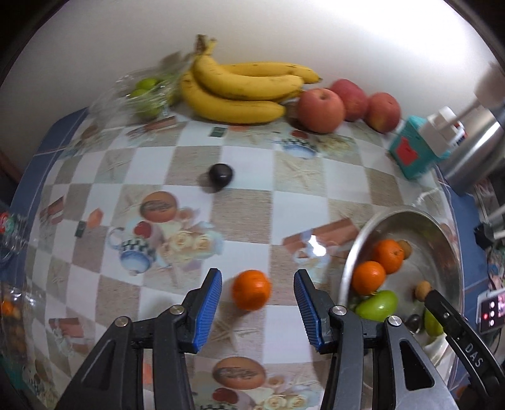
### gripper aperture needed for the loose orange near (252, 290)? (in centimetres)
3.5

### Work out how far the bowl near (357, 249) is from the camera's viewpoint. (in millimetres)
167

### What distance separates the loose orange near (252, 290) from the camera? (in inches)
6.0

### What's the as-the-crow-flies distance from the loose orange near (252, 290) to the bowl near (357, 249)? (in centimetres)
10.6

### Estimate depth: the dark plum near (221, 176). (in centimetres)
20.1

